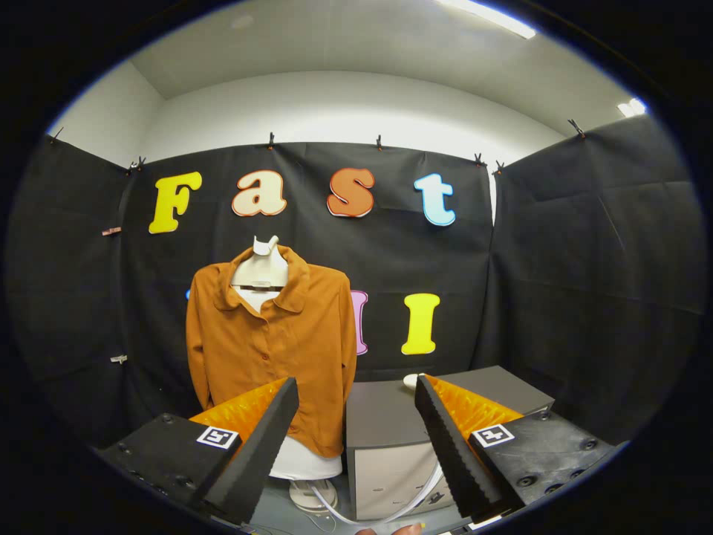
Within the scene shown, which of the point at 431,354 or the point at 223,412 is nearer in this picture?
the point at 223,412

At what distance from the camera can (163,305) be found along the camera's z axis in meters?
0.795

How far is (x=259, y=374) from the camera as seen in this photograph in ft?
1.603

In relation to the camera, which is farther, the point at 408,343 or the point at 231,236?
the point at 408,343

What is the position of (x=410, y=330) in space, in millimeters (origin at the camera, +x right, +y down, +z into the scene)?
(229, 305, 985)

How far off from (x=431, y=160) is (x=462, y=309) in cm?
83.5

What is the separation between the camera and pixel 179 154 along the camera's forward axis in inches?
34.70

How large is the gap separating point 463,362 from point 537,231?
0.777 metres

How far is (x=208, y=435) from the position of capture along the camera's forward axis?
57 millimetres

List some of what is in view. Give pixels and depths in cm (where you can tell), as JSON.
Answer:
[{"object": "white mannequin torso", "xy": [301, 461]}, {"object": "grey cabinet", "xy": [391, 417], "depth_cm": 44.8}, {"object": "pale hose", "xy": [430, 484]}, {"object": "clothes", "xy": [283, 341], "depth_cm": 50.6}]

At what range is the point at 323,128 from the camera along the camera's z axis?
3.285 feet

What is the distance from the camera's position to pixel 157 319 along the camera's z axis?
2.564 ft

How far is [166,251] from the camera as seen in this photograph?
824 millimetres

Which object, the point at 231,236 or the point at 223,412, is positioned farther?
the point at 231,236

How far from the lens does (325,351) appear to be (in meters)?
0.512

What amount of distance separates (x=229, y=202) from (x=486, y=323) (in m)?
1.319

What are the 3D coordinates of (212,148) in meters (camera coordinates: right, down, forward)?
(-0.712, -0.688, 0.912)

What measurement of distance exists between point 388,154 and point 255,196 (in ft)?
2.088
